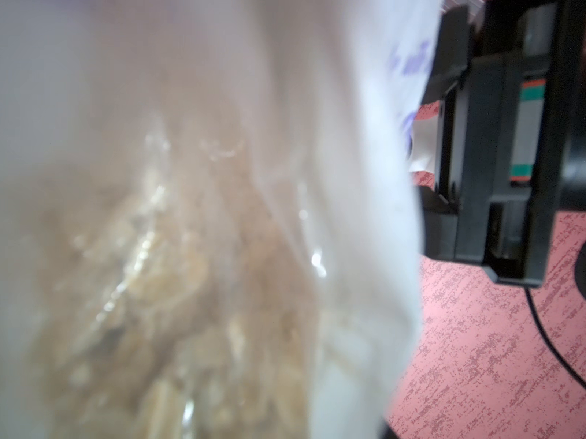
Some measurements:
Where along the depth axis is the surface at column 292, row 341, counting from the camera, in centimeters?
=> ~8.0 cm
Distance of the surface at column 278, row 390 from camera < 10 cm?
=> yes
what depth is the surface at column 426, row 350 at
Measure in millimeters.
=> ~576 mm
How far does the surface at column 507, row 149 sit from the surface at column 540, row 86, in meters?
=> ~0.018 m
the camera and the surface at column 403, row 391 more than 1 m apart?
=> no
